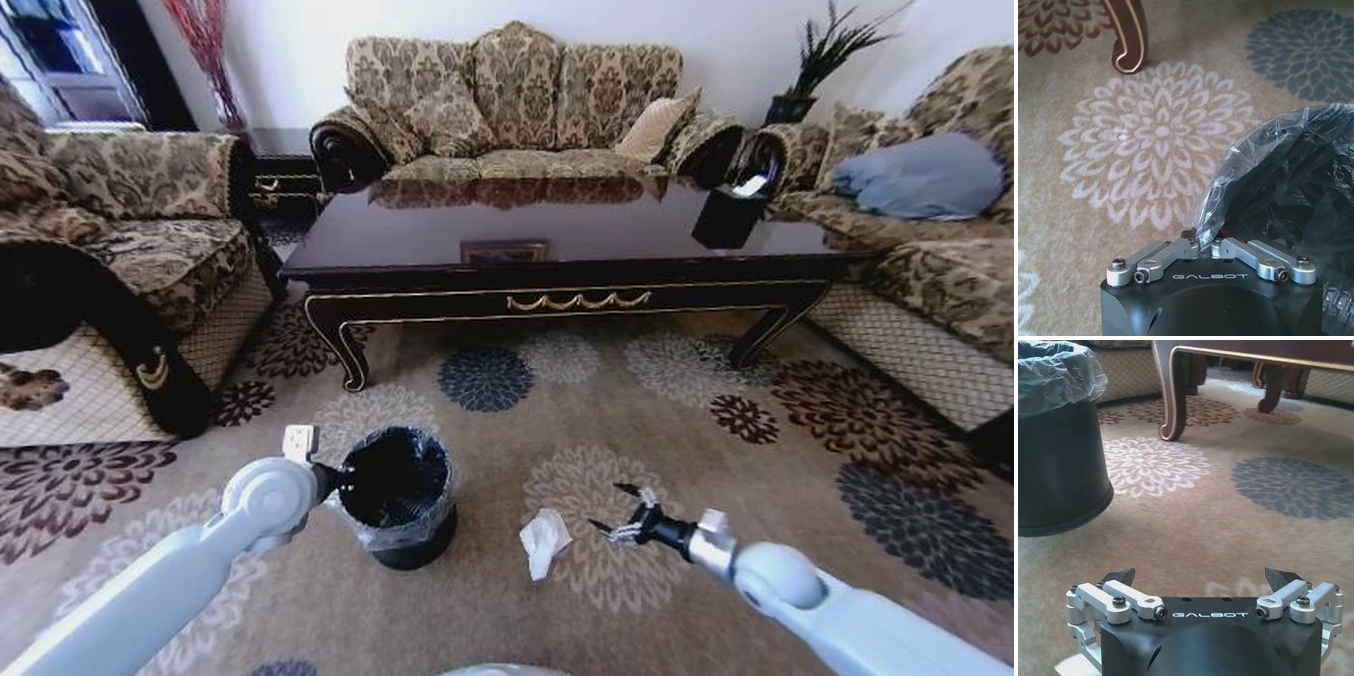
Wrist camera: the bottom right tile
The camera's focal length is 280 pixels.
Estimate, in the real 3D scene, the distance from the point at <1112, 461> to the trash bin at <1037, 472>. 47.4 cm.
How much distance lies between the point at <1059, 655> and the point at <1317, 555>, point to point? 47.6 cm.
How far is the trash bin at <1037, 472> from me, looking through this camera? 39.7 cm.
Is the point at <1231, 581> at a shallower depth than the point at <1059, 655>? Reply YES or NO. NO.
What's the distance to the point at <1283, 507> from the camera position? 68.3 cm.
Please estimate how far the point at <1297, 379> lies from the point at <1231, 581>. 164.5 cm.
